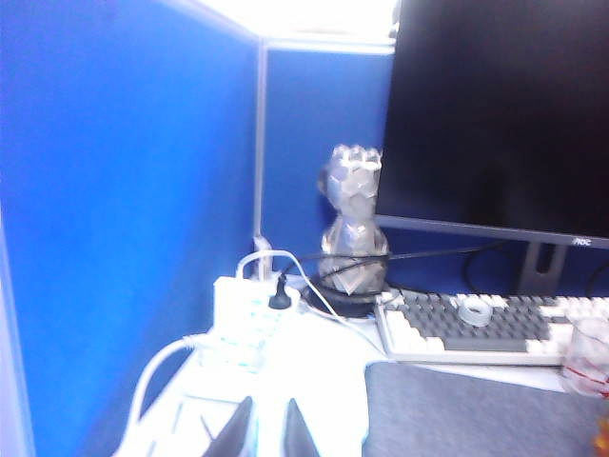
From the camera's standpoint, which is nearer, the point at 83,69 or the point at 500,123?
the point at 83,69

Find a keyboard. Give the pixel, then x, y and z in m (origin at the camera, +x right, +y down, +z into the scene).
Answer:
(476, 328), at (0.243, 0.147, 0.643)

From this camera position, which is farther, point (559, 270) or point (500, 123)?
point (559, 270)

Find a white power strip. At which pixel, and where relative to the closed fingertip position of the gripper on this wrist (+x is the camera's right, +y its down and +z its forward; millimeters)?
[243, 315], offset (-86, 80, 498)

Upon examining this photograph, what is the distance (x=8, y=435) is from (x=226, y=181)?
1.427 ft

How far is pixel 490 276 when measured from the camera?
0.827 m

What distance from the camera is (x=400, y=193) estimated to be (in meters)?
0.651

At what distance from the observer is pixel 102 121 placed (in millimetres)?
345

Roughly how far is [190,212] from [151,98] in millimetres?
162

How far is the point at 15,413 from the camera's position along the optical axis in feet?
0.951

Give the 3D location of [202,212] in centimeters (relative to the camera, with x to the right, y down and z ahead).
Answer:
(-14.8, -2.3, 57.7)

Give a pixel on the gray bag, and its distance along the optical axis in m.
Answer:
(466, 419), 0.474 m

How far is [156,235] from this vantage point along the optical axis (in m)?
0.457

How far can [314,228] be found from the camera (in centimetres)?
84.5

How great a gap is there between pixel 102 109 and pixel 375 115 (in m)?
0.518

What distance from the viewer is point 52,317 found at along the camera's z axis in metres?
0.315

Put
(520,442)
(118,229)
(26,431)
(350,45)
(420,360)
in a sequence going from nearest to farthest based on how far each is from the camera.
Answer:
(26,431)
(118,229)
(520,442)
(420,360)
(350,45)

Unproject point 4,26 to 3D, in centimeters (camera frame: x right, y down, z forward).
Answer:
(-17.5, -11.6, 24.4)

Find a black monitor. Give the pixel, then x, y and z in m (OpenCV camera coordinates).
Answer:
(504,114), at (0.267, -0.160, 0.603)

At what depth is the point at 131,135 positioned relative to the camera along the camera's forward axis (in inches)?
15.33

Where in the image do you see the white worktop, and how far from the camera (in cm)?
[324, 353], 52.7 cm

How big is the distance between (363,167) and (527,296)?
1.257 ft
